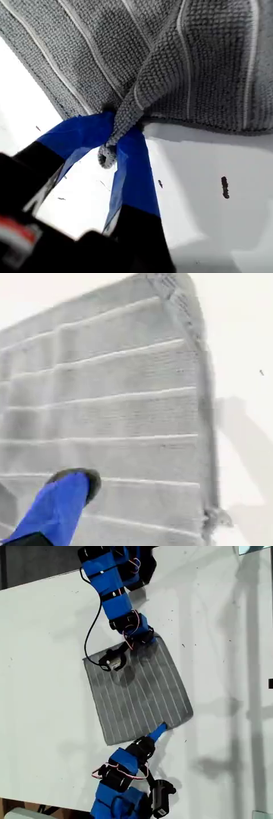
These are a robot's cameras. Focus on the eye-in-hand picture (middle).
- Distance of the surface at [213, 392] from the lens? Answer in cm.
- 21.7 centimeters.
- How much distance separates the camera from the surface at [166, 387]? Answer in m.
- 0.237 meters.
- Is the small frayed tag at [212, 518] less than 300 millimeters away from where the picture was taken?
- Yes.
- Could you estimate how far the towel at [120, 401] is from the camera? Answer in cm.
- 25.7 centimeters.
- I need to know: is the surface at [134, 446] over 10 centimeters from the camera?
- Yes.
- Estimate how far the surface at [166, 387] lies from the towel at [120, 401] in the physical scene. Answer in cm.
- 3.5 centimeters.
